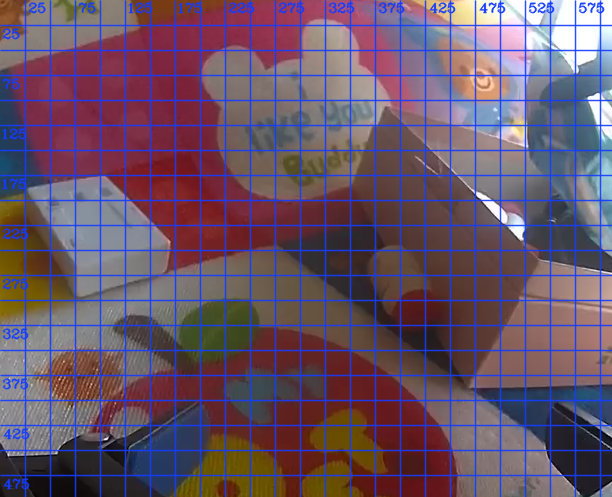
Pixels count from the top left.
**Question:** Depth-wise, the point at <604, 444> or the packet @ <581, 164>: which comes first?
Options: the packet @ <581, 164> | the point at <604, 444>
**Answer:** the point at <604, 444>

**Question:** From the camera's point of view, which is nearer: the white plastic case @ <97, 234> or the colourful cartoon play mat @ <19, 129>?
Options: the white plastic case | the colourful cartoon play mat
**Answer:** the white plastic case

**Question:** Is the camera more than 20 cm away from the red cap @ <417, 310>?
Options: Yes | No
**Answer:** Yes

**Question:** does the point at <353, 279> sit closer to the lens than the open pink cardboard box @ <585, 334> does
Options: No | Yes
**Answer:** No

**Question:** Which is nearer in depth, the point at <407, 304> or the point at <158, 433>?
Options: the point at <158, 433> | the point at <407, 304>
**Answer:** the point at <158, 433>

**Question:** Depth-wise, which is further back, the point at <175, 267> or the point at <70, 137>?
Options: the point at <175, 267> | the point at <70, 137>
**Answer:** the point at <70, 137>

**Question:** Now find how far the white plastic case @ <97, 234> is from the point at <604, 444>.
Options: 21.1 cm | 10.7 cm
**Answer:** 21.1 cm

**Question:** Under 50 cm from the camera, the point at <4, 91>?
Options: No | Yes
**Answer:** Yes

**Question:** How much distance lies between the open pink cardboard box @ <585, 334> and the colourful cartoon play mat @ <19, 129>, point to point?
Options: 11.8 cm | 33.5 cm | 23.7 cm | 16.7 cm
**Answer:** 33.5 cm

